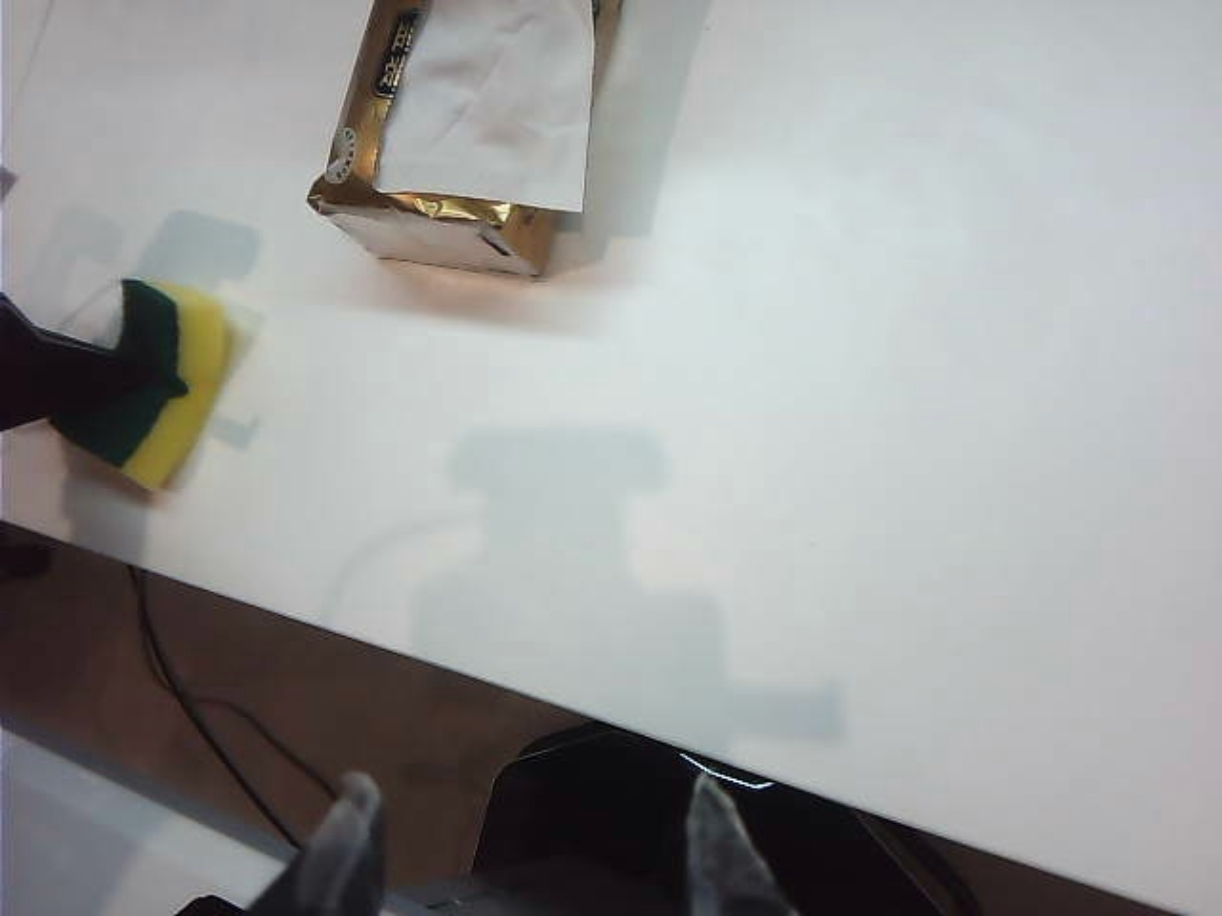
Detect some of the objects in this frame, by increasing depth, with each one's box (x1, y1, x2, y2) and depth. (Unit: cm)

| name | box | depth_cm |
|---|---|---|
| white paper | [376, 0, 594, 212] | 35.4 |
| gold cardboard box | [307, 0, 621, 277] | 37.2 |

